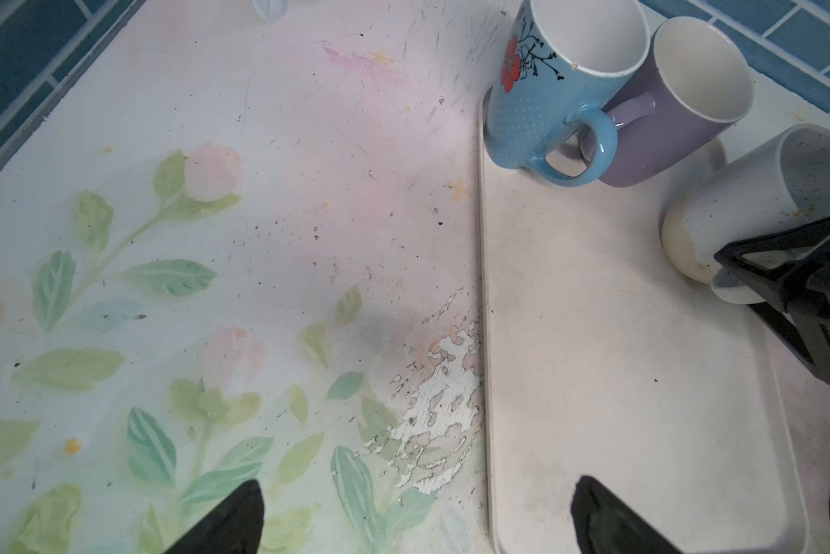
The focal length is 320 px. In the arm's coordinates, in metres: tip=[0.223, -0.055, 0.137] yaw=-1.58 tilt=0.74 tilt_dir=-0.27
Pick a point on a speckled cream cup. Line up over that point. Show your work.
Speckled cream cup: pixel (767, 195)
Going straight down, the gripper lands at: (375, 426)
Offset right in the image ~ 0.250 m
Offset up in the image ~ 0.139 m
Image right, in the arm's axes = (cos(yaw), sin(yaw)) = (cos(-1.58), sin(-1.58)) = (-0.009, -1.000)
Image up, in the arm's axes = (-sin(yaw), cos(yaw)) = (1.000, -0.009)
Move = offset right * image right + offset up * image up = 0.250 * (-0.009, -1.000) + 0.139 * (1.000, -0.009) = (0.137, -0.251) m
New position = tip + move = (0.223, -0.055) + (0.137, -0.251) = (0.360, -0.306) m
Length of the move = sqrt(0.137**2 + (-0.251)**2) = 0.286 m
Lined up already (within 0.02 m)? 0.286 >= 0.02, so no
